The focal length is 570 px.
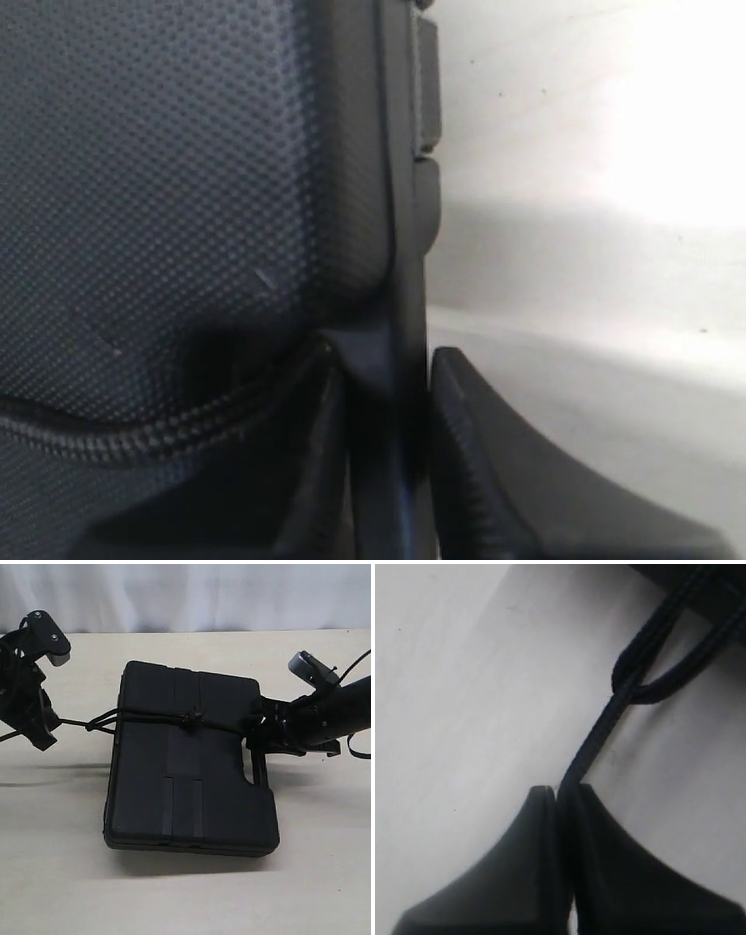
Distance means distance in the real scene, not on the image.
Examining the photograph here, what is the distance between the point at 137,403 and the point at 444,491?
5.6cm

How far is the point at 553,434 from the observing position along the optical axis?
15.0 centimetres

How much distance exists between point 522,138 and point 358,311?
78 millimetres

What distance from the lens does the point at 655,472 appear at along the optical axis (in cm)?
13.7

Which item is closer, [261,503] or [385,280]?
[261,503]

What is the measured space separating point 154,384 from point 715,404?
0.390ft

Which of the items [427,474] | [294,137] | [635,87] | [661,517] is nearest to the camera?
[661,517]

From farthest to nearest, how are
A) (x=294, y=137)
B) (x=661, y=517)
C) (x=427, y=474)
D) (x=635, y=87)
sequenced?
(x=635, y=87), (x=427, y=474), (x=294, y=137), (x=661, y=517)

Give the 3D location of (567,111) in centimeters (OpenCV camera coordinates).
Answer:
(5.0, -3.7, 14.7)

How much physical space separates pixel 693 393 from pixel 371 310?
0.268ft

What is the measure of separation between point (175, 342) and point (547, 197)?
99 mm

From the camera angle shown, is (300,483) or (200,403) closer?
(300,483)

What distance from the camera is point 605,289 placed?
5.61 inches

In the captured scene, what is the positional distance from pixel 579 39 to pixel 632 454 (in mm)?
103

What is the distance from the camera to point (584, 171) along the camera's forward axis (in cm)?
14.5

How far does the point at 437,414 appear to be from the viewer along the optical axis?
104mm

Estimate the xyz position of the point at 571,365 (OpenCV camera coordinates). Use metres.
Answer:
(0.051, 0.028, 0.147)

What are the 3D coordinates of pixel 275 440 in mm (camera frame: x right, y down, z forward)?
(-13, 25, 79)

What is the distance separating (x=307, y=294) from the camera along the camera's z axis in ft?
0.298

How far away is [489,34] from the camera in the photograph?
0.159 meters

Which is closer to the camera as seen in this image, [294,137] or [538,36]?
[294,137]

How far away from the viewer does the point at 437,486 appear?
10.7cm

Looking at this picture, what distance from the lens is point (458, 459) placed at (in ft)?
0.285
